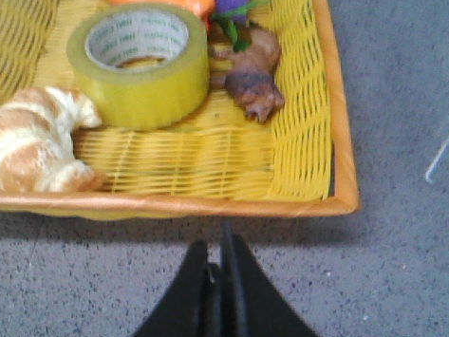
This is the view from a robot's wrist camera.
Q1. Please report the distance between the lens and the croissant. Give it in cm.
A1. Around 29.6 centimeters.

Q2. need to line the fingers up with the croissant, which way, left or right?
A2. left

